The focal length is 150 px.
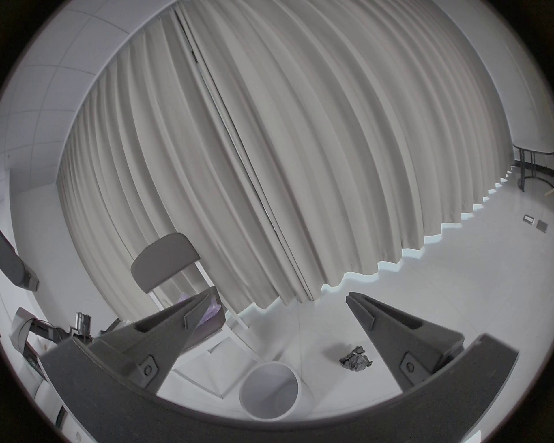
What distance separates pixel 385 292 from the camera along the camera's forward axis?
0.693 meters

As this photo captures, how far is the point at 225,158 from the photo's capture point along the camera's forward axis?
79.8cm

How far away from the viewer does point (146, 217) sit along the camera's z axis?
93.6 centimetres

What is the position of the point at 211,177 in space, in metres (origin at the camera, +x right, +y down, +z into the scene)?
(-0.404, -0.273, 0.854)

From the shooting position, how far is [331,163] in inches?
27.90

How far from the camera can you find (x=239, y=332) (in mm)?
900

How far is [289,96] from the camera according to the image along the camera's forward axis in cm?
64.5

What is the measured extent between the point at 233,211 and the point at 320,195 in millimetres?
482

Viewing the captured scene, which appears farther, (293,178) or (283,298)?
(283,298)

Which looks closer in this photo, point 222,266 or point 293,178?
point 293,178

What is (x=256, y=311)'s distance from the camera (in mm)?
1041

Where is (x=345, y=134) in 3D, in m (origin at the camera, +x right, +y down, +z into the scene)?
(0.356, -0.453, 0.668)

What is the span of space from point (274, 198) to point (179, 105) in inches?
33.01

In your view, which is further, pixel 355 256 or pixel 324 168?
pixel 355 256

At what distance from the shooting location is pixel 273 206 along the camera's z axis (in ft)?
2.482

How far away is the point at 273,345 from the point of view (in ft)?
2.340

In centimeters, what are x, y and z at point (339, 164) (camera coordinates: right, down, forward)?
(31.1, -28.6, 68.4)

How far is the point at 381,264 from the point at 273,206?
0.851 meters

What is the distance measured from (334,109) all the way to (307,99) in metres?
0.152

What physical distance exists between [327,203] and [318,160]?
24.4cm

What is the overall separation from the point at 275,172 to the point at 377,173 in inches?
21.57
